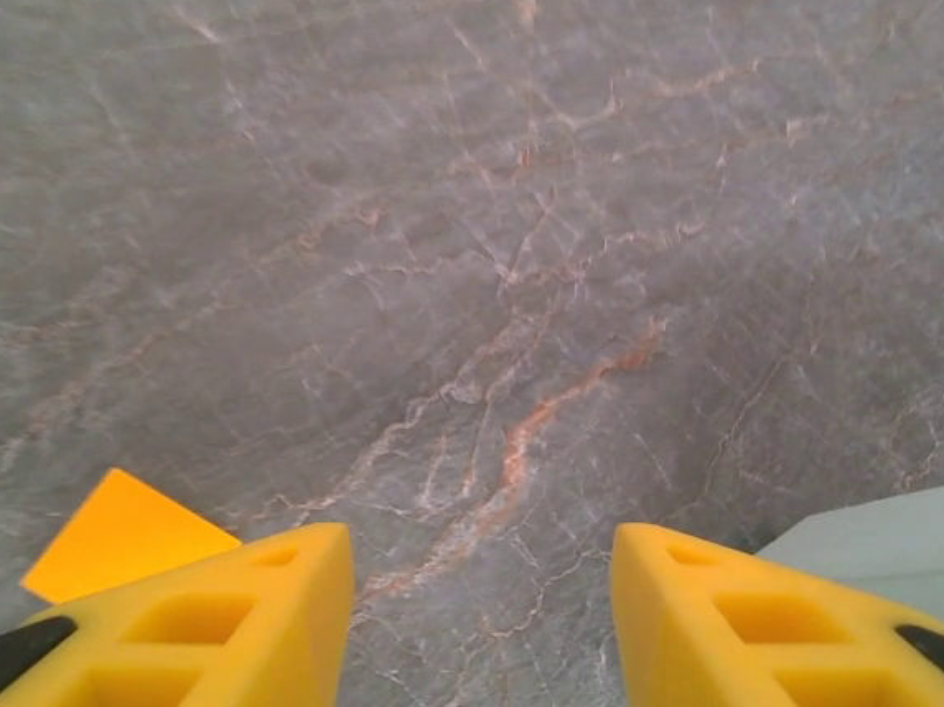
Input: Would a leftward move of the gripper carry it toward the paper box seen at (926, 549)? Reply YES or NO.
Output: NO
Input: Going by the photo, to move the small orange block seen at (121, 534) to where the paper box seen at (926, 549) is, would you go right or left?
Output: right
Input: With a forward move of 100 mm, do the fingertips end up beyond where they'd be level with the paper box seen at (926, 549)? Reply YES or NO.
Output: YES
